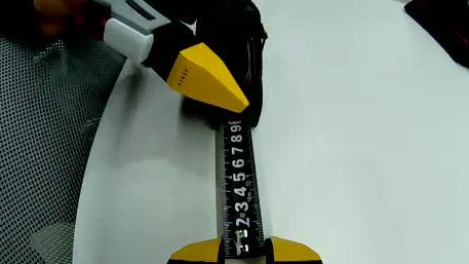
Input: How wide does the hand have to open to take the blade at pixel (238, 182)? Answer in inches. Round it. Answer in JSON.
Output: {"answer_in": 1}
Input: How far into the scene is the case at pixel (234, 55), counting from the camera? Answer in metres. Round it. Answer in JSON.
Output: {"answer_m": 0.14}
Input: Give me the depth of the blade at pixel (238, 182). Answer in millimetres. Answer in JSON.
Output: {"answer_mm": 132}
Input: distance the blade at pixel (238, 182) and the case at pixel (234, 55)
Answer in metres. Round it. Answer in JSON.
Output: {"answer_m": 0.08}
